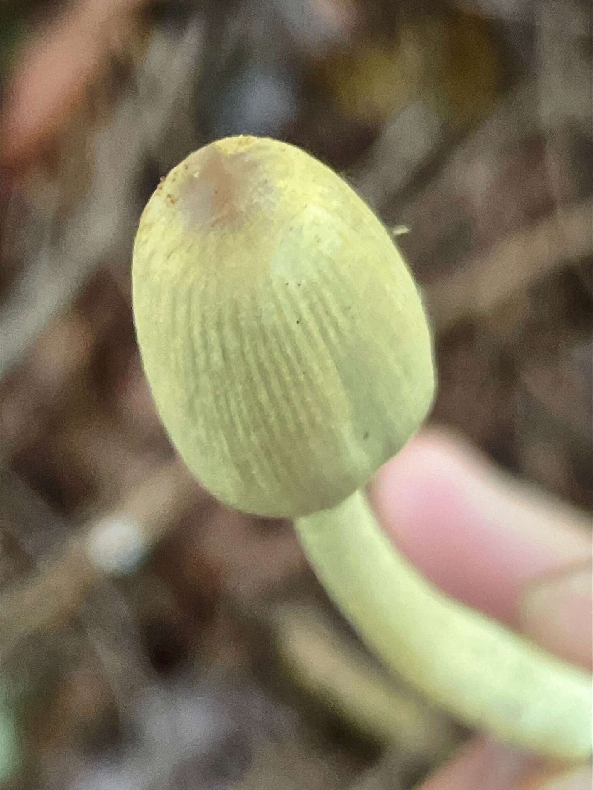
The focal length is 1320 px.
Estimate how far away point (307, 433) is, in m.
0.105
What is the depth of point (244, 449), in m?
0.105
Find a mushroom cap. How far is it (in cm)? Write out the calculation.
Position in the image: (278, 328)
Opposite edges: (221, 142), (332, 505)
Apparent span = √((332 - 221)² + (505 - 142)²) = 380 px
True span ≈ 2.9 cm
Distance from the camera = focal length × true span / apparent span = 1320 × 2.9 / 380 = 10.1 cm
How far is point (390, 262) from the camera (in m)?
0.104
